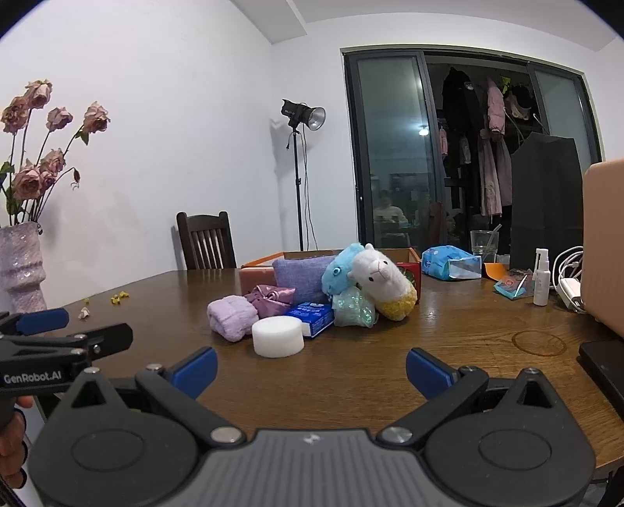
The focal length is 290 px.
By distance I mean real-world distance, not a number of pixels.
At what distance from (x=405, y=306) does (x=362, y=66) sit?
2.31 metres

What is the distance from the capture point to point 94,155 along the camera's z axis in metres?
0.67

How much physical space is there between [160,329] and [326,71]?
2.27m

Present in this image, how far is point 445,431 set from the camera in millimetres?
54

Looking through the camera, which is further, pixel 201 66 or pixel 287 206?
pixel 287 206

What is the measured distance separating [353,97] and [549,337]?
2229 millimetres

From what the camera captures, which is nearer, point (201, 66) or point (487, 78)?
point (201, 66)

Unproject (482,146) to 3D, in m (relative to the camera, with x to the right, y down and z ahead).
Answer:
(1.882, -1.507, 2.598)

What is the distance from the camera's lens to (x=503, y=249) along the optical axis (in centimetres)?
315.4

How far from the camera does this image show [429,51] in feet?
5.44

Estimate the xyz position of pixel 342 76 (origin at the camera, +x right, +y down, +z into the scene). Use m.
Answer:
(0.221, -1.584, 1.832)

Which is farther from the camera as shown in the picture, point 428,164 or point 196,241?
point 428,164

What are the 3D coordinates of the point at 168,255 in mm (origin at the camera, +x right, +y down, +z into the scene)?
(-588, -106, 1070)

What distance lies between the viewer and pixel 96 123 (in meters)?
0.47

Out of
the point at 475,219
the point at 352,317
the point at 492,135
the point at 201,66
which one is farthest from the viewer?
the point at 475,219

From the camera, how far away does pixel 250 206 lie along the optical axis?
1.75m

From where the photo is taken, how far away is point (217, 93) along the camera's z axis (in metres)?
1.30

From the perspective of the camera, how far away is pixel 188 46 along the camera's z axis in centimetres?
98.9

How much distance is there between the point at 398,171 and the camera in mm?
2029

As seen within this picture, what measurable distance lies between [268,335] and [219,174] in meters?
1.33

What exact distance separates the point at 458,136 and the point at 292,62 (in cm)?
196.9

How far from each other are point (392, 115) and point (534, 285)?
1.98 m

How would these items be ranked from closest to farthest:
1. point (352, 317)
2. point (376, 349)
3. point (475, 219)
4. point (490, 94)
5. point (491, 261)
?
point (376, 349), point (352, 317), point (491, 261), point (490, 94), point (475, 219)
